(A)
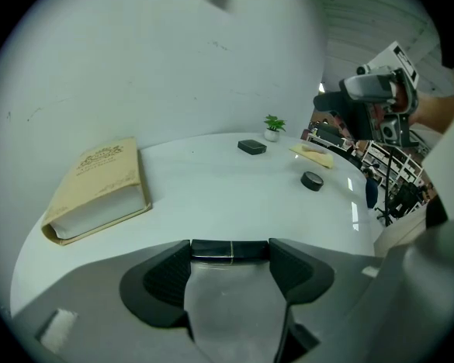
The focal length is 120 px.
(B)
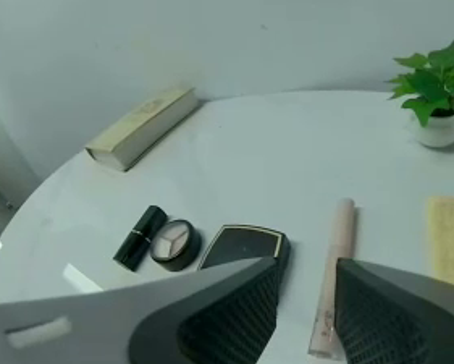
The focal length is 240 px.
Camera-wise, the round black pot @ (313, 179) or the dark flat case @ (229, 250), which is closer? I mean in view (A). The dark flat case
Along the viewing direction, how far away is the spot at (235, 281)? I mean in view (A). 8.8 centimetres
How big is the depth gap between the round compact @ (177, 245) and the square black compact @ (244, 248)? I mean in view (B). 4.3 centimetres
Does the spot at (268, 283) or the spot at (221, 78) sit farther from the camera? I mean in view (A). The spot at (221, 78)
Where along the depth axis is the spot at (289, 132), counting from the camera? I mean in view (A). 101.8 centimetres
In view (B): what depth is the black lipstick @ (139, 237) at 27.7 centimetres
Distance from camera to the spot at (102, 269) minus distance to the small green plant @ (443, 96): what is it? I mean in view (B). 14.9 centimetres
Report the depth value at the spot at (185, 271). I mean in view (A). 7.4 centimetres
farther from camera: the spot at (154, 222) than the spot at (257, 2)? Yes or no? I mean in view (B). No
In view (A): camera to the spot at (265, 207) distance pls 16.8 centimetres
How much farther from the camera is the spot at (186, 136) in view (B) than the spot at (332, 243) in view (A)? 34.2 centimetres
